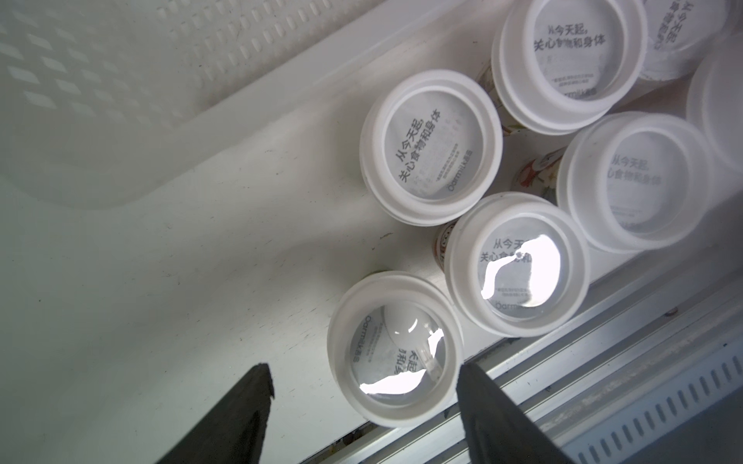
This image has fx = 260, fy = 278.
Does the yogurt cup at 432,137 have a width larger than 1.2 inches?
Yep.

